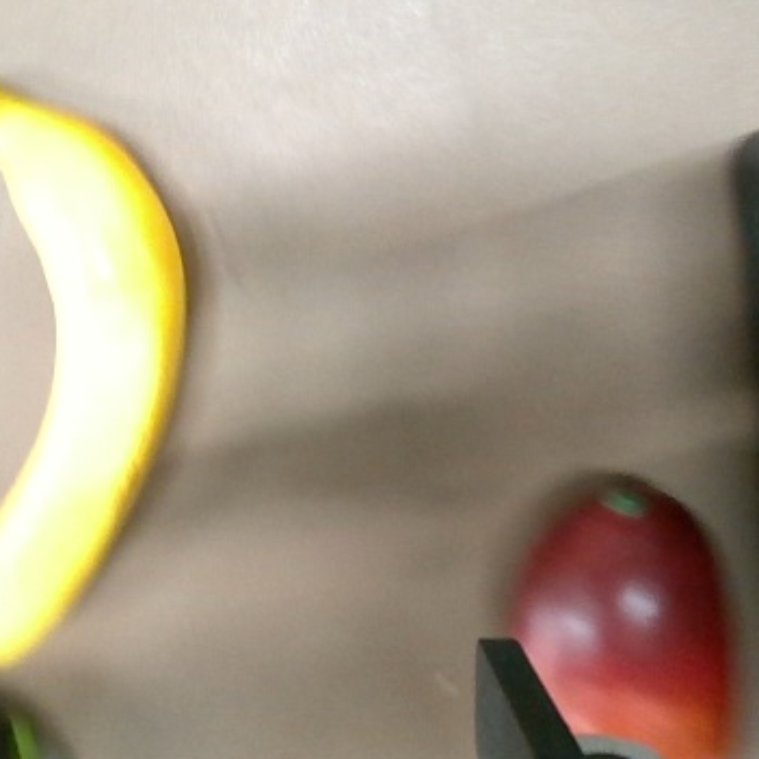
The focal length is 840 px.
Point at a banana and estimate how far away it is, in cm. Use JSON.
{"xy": [98, 379], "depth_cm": 24.1}
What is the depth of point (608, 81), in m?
0.237
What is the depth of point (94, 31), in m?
0.249
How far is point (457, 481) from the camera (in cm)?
27.2
